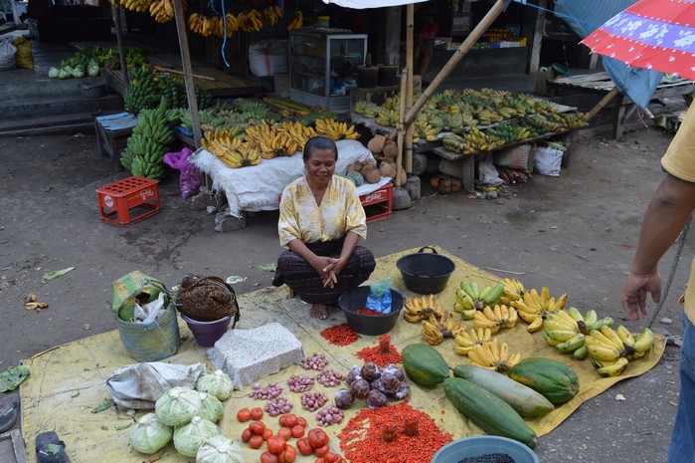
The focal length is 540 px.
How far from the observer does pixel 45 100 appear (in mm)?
10539

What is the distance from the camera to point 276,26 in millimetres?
9828

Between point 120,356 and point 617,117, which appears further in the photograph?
point 617,117

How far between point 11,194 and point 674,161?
7.79m

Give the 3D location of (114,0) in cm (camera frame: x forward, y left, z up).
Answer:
(800, 345, 342)

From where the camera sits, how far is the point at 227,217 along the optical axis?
6.12m

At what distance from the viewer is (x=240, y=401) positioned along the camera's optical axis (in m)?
3.30

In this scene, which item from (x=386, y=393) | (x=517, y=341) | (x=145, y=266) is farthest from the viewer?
(x=145, y=266)

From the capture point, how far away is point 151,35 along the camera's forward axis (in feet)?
49.9

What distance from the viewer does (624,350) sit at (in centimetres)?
355

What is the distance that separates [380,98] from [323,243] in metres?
4.61

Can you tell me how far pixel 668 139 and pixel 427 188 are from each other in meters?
5.76

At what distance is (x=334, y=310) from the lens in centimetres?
432

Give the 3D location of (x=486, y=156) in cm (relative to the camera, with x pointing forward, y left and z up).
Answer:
(766, -198, 106)

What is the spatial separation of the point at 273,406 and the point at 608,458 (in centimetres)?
189

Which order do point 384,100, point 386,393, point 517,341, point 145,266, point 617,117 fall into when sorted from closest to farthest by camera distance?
point 386,393 → point 517,341 → point 145,266 → point 384,100 → point 617,117

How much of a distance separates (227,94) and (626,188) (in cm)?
638

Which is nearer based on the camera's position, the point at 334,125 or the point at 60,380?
the point at 60,380

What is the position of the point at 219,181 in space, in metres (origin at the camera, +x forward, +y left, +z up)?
(5.97, 1.42, 0.55)

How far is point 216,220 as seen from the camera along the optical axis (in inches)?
244

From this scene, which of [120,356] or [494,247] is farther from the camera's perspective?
[494,247]

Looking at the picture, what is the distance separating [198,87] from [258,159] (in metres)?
3.34

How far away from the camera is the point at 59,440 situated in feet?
9.50
